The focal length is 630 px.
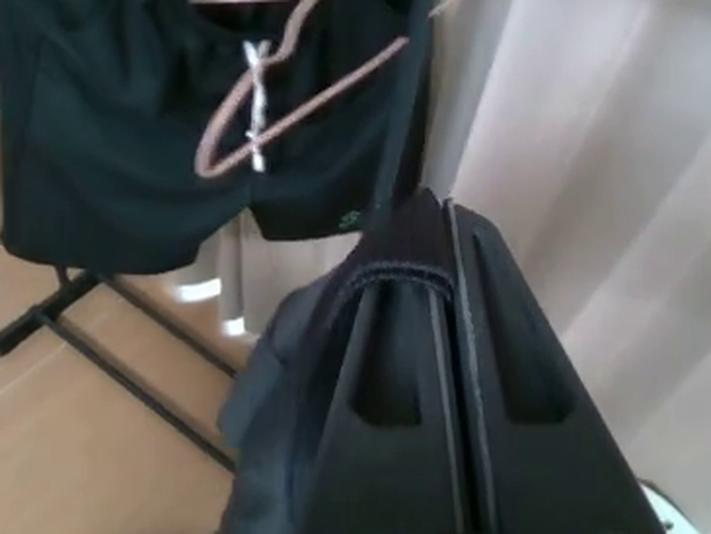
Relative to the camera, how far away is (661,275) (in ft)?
2.561

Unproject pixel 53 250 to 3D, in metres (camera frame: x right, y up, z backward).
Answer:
(-0.391, 0.022, -0.848)

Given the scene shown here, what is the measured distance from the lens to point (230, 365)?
1.488m

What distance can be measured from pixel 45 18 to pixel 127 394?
3.245 feet

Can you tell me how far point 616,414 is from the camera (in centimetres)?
100.2

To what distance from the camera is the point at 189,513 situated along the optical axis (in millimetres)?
1293

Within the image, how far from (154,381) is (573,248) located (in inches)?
39.32

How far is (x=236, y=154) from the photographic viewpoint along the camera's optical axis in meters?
0.766

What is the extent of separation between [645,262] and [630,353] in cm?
20.2

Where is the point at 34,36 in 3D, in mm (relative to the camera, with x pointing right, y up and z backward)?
(-312, 225, -628)

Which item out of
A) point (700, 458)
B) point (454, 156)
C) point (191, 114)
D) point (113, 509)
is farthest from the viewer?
point (113, 509)

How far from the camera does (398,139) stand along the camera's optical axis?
626 millimetres

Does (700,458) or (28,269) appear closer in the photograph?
(700,458)

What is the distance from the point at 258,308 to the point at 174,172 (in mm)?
693

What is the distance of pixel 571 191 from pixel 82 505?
109.1cm

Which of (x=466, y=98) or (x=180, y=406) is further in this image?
(x=180, y=406)

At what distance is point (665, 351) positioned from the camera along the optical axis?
2.809 feet

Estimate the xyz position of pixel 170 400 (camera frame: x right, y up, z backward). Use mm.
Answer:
(-407, -294, -1438)

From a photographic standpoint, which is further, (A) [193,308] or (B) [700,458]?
(A) [193,308]

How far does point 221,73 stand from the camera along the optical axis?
67.8 centimetres

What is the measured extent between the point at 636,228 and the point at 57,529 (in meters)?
1.170

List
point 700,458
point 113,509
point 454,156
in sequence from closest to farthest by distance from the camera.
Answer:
point 454,156
point 700,458
point 113,509

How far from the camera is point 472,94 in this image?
78.5cm
